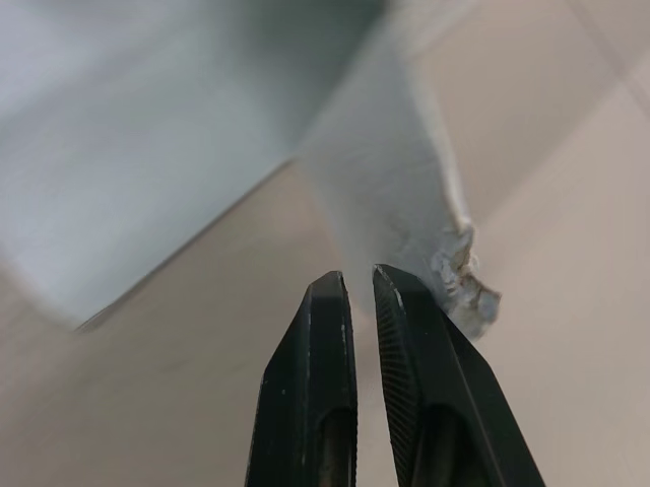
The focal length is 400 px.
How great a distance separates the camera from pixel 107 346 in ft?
0.413

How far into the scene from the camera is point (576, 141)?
18.1cm

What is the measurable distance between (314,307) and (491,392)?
33mm

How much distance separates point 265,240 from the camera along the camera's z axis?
0.461 ft

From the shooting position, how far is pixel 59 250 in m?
0.126

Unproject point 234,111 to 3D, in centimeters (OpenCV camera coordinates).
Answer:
(-3.3, -4.9, 14.5)

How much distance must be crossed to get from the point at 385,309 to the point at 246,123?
9.6cm

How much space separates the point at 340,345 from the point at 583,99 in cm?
18.8

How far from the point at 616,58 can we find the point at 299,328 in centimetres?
22.0

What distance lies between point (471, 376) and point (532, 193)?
0.132 meters

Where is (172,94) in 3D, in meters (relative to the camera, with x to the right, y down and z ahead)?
(-0.054, -0.054, 0.140)

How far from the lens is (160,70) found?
14.0 cm

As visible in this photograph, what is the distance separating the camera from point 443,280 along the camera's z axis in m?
0.079

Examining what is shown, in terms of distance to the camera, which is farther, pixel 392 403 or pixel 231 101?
pixel 231 101

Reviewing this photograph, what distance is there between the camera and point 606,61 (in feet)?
0.627

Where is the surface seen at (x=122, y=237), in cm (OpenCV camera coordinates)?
(-6.7, -0.3, 13.1)

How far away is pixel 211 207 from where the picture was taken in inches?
5.47

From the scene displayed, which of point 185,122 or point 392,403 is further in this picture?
point 185,122

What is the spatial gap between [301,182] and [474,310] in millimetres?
84

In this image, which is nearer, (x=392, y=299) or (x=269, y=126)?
(x=392, y=299)

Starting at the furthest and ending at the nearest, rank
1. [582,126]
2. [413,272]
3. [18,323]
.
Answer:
[582,126], [18,323], [413,272]

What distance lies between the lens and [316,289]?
0.081 meters

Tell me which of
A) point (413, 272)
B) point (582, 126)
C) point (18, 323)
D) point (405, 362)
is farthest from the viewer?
point (582, 126)
